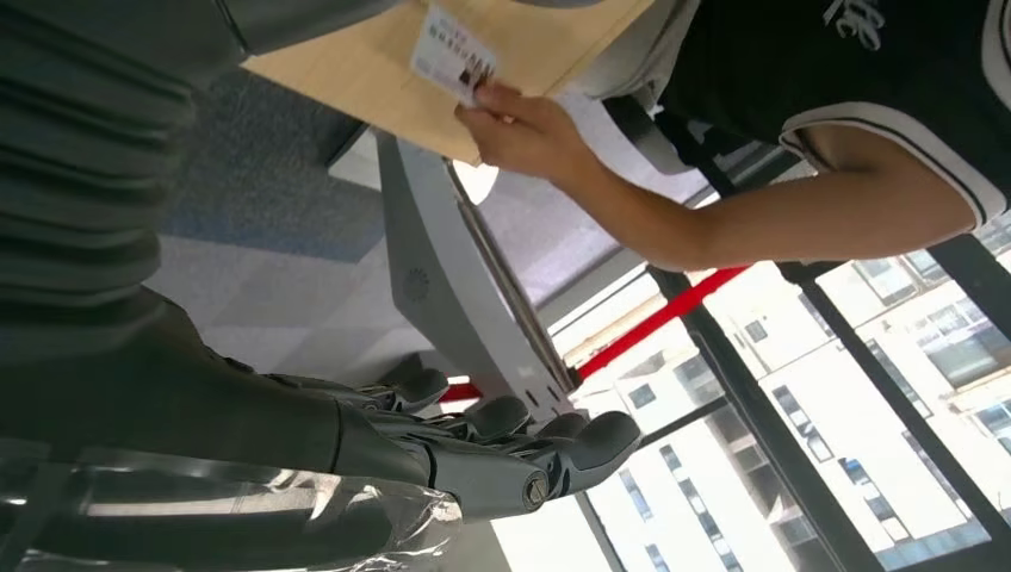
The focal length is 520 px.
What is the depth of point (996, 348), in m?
2.589
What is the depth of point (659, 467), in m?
3.662
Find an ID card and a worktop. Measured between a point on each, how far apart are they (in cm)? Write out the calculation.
ID card: pixel (452, 57), depth ≈ 46.8 cm
Worktop: pixel (359, 76), depth ≈ 44.1 cm
Offset across the image ≈ 8.3 cm
Depth offset = 46.8 − 44.1 = 2.7 cm
Straight-line distance = √(offset across the image² + depth offset²) = √(8.3² + 2.7²) = 8.7 cm
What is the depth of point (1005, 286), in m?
2.114
